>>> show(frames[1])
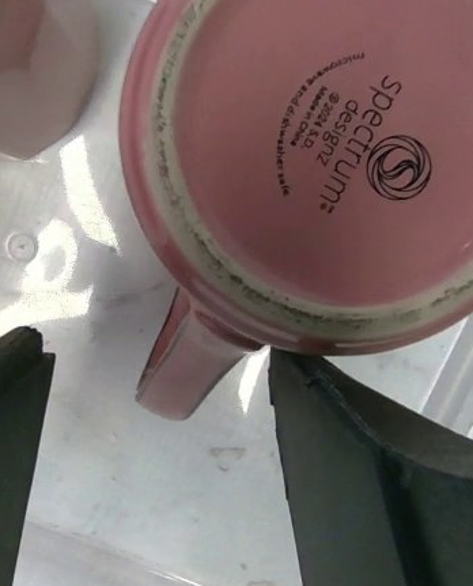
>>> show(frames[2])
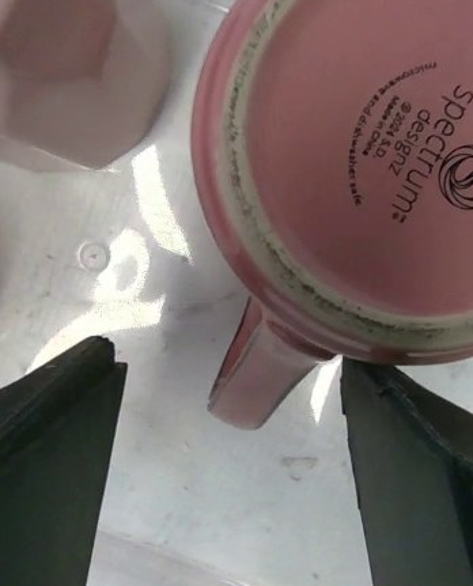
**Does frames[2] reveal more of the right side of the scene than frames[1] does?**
no

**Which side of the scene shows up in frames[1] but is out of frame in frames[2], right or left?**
right

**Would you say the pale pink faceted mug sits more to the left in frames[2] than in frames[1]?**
no

